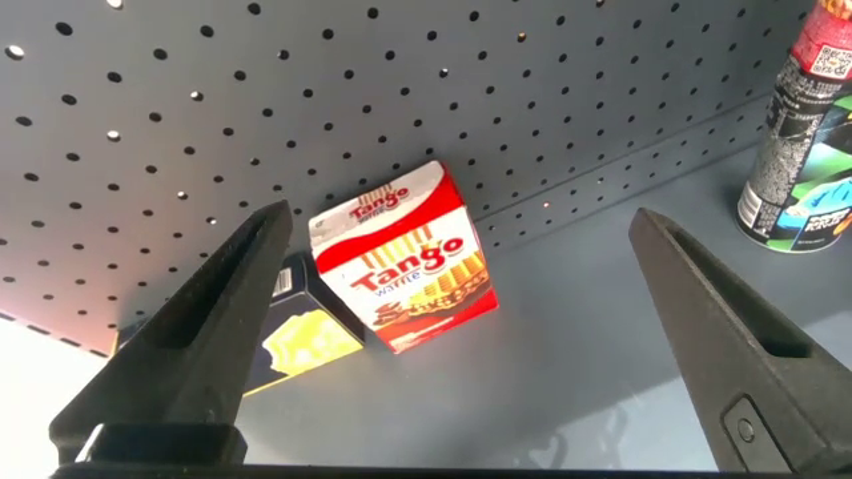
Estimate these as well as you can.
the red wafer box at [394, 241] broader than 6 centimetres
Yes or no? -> Yes
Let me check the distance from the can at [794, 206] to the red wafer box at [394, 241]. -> 27.1 centimetres
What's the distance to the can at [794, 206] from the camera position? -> 29.2 centimetres
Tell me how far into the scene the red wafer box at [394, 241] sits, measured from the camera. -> 26.5 centimetres
